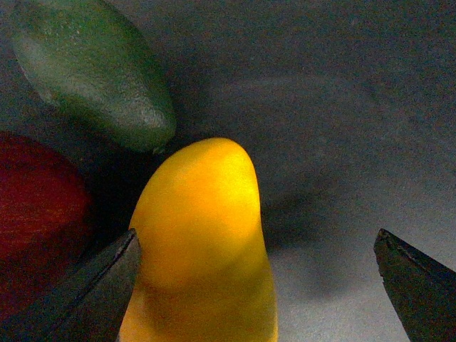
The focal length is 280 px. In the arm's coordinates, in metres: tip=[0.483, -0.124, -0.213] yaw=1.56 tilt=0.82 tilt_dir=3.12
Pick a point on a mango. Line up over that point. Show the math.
Mango: at (206, 249)
Where the gripper would land: (250, 238)
Offset right in the image: about -0.016 m
Offset up in the image: about -0.004 m
Image right, in the arm's axes = (cos(yaw), sin(yaw)) = (cos(1.56), sin(1.56)) = (0.011, 1.000)
Image up, in the arm's axes = (-sin(yaw), cos(yaw)) = (-1.000, 0.011)
Move = offset right * image right + offset up * image up = -0.016 * (0.011, 1.000) + (-0.004) * (-1.000, 0.011) = (0.004, -0.016) m
Target = tip + move = (0.483, -0.124) + (0.004, -0.016) = (0.487, -0.140) m
Length of the move = sqrt(0.004^2 + (-0.016)^2) = 0.016 m
Already lined up (within 0.02 m)? 0.016 < 0.02, so yes
